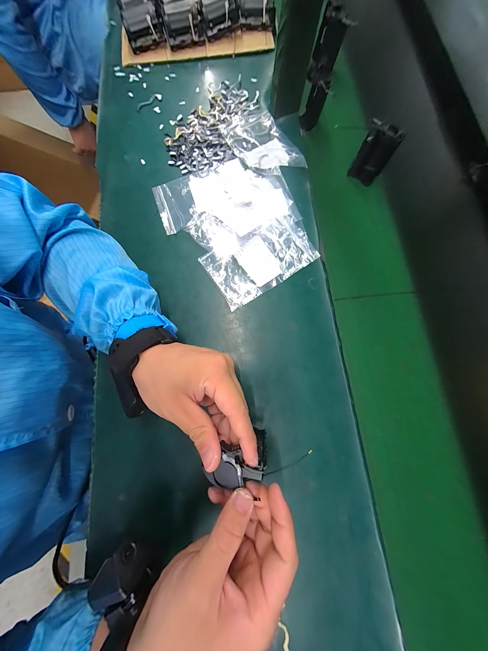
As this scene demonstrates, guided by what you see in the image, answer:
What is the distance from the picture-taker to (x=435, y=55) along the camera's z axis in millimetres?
408

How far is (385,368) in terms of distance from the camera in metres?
0.296

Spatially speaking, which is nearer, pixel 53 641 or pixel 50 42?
pixel 53 641

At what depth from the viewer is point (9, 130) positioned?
0.815m

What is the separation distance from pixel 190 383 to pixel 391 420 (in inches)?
10.71

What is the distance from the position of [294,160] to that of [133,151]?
0.275 meters

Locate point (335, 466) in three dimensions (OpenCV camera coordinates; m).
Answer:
(0.113, 0.173, 0.260)

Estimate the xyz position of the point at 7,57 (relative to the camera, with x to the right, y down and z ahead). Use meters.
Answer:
(-0.650, -0.736, 0.581)

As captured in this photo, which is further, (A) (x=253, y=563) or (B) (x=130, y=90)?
(B) (x=130, y=90)

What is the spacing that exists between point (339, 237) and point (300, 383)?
0.240m

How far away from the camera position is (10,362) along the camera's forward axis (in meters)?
0.202

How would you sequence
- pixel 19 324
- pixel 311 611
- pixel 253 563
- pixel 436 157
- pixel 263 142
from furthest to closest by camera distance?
pixel 436 157 > pixel 263 142 > pixel 311 611 > pixel 19 324 > pixel 253 563

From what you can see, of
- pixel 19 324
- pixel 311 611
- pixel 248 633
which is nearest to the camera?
pixel 248 633

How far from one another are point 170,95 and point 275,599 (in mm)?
678

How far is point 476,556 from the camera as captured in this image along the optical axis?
250 millimetres

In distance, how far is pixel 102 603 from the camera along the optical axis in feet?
0.621

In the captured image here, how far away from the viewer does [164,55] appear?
40.1 cm

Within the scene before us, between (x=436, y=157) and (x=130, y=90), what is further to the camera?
(x=436, y=157)

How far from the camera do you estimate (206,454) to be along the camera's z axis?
0.165 meters

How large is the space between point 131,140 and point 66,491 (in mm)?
559

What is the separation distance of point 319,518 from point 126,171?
0.580 m

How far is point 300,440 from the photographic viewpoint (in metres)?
0.268

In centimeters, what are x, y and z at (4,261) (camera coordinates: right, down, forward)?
(-23.4, -6.2, 20.6)
